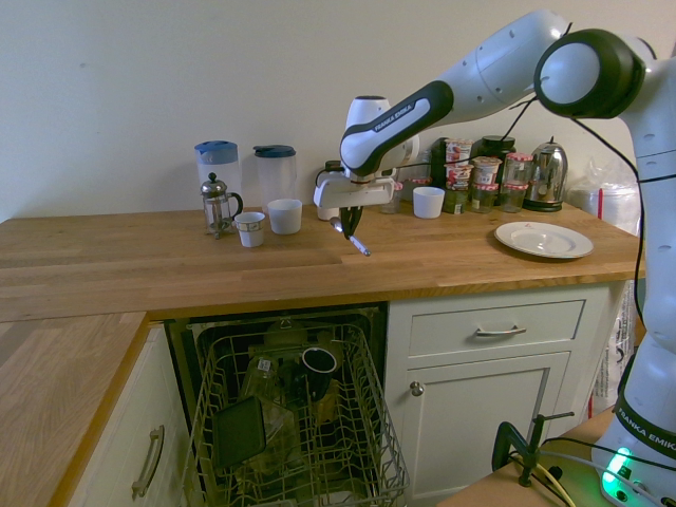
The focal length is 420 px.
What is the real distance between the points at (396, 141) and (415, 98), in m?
0.077
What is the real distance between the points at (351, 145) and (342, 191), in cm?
19.2
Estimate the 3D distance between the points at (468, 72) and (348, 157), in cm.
25.8
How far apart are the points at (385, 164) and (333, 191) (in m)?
0.183
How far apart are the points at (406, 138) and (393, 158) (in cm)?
9.1
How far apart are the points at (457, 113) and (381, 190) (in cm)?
35.0
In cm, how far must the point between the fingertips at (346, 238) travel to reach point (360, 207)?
9.3
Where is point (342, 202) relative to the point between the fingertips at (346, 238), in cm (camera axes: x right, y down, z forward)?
-1.2, -8.1, -8.7
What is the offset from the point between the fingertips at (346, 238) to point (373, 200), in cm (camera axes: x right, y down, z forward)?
6.3, -9.0, -5.4
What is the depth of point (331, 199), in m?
0.977
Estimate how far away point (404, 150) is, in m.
0.843
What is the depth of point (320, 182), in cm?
95.7
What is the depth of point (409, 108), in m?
0.715
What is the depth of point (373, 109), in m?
0.873
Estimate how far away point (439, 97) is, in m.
0.681
